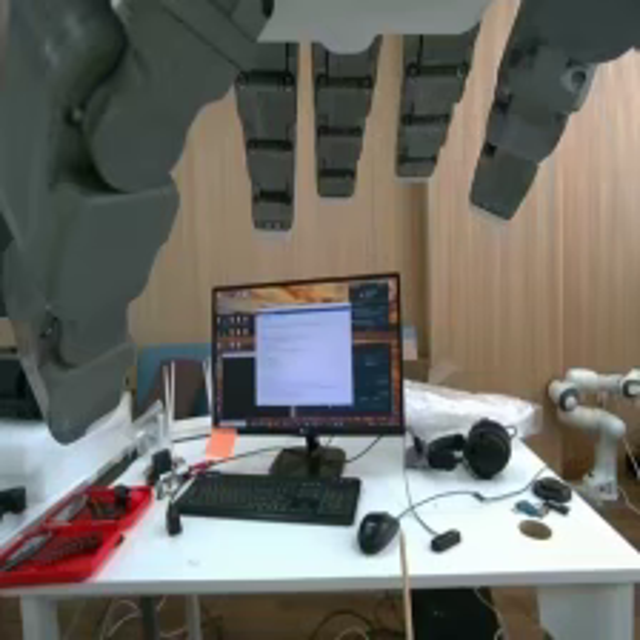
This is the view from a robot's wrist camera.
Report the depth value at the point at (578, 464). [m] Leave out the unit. 2.5
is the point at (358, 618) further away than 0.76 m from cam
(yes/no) Yes.
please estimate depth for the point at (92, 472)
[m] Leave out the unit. 1.1
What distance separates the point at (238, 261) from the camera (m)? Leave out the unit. 2.7
